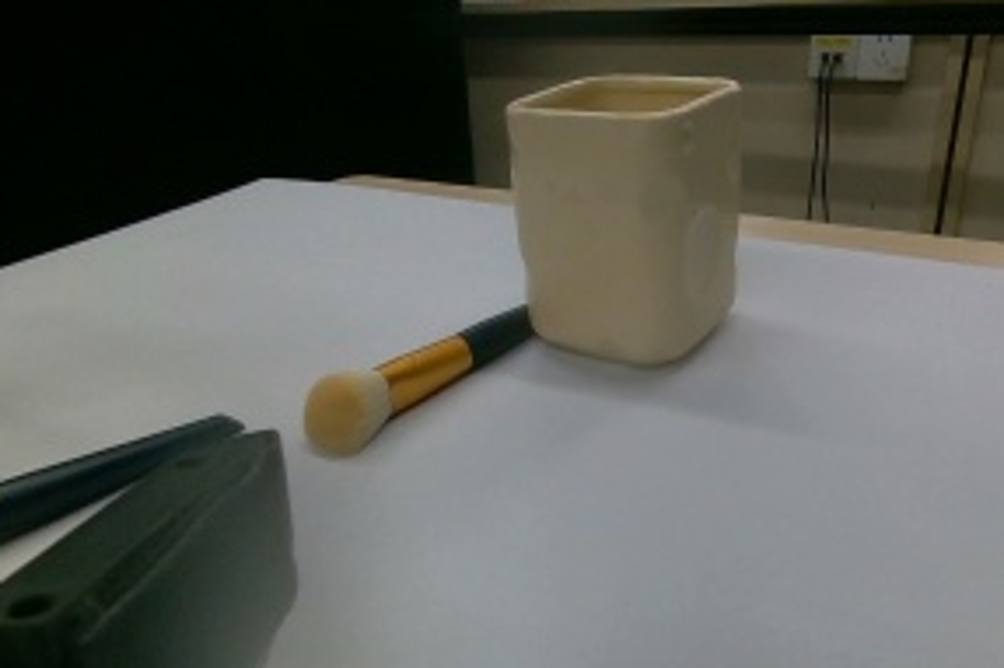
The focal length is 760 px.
- How far off is the cup near (624, 141) from the large makeup brush near (358, 396) in inches?
- Close to 5.4 inches.
- Is the cup more than 9 inches wide, edge to edge?
- no
- What depth does the camera see the cup at in inches?
- It's about 11.0 inches away.
